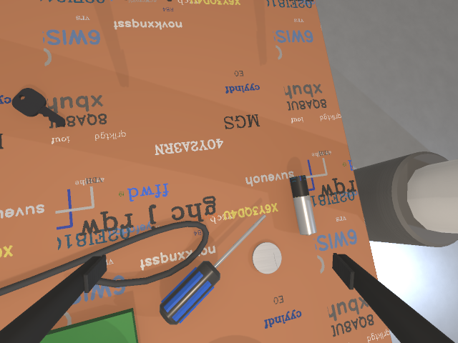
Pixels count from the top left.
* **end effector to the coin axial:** 9.9 cm
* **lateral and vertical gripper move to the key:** left: 14.1 cm; up: 7.8 cm
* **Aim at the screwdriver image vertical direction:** down
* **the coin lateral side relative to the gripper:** right
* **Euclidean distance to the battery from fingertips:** 12.8 cm
